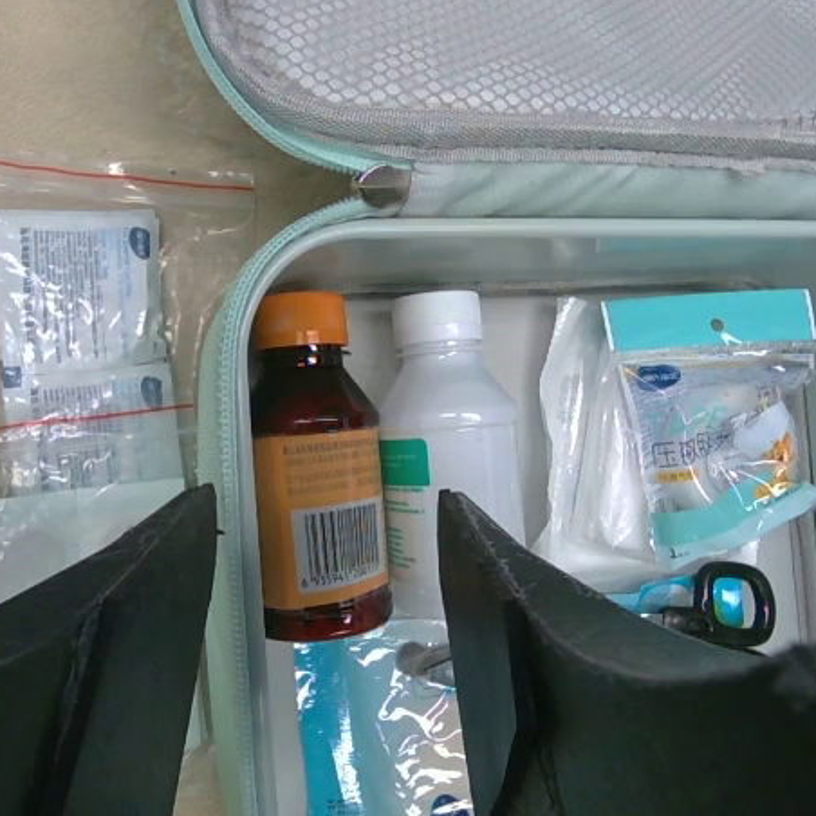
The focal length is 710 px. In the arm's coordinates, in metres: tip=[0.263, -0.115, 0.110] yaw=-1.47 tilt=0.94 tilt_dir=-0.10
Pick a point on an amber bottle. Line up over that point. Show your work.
Amber bottle: pixel (313, 419)
Where the gripper would land: (287, 490)
Gap right in the picture ~ 0.007 m
Gap up in the picture ~ 0.019 m
Picture right, in the arm's axes = (cos(yaw), sin(yaw)) = (cos(-1.47), sin(-1.47)) = (0.101, -0.995)
Picture up, in the arm's axes = (-sin(yaw), cos(yaw)) = (0.995, 0.101)
Move = gap right * picture right + gap up * picture up = 0.007 * (0.101, -0.995) + 0.019 * (0.995, 0.101) = (0.020, -0.005) m
Target = tip + move = (0.263, -0.115) + (0.020, -0.005) = (0.283, -0.120) m
Length of the move = sqrt(0.020**2 + (-0.005)**2) = 0.021 m
Already lined up (within 0.02 m)? 0.021 >= 0.02, so no
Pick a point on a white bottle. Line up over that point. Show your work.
White bottle: pixel (446, 414)
Where the gripper would land: (287, 490)
Gap right in the picture ~ 0.047 m
Gap up in the picture ~ 0.021 m
Picture right, in the arm's axes = (cos(yaw), sin(yaw)) = (cos(-1.47), sin(-1.47)) = (0.101, -0.995)
Picture up, in the arm's axes = (-sin(yaw), cos(yaw)) = (0.995, 0.101)
Move = gap right * picture right + gap up * picture up = 0.047 * (0.101, -0.995) + 0.021 * (0.995, 0.101) = (0.026, -0.045) m
Target = tip + move = (0.263, -0.115) + (0.026, -0.045) = (0.289, -0.160) m
Length of the move = sqrt(0.026**2 + (-0.045)**2) = 0.052 m
Already lined up (within 0.02 m)? 0.052 >= 0.02, so no
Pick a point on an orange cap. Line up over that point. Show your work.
Orange cap: pixel (289, 318)
Where the gripper would land: (287, 490)
Gap right in the picture ~ 0.001 m
Gap up in the picture ~ 0.049 m
Picture right, in the arm's axes = (cos(yaw), sin(yaw)) = (cos(-1.47), sin(-1.47)) = (0.101, -0.995)
Picture up, in the arm's axes = (-sin(yaw), cos(yaw)) = (0.995, 0.101)
Move = gap right * picture right + gap up * picture up = 0.001 * (0.101, -0.995) + 0.049 * (0.995, 0.101) = (0.049, 0.004) m
Target = tip + move = (0.263, -0.115) + (0.049, 0.004) = (0.312, -0.111) m
Length of the move = sqrt(0.049**2 + 0.004**2) = 0.049 m
Already lined up (within 0.02 m)? 0.049 >= 0.02, so no
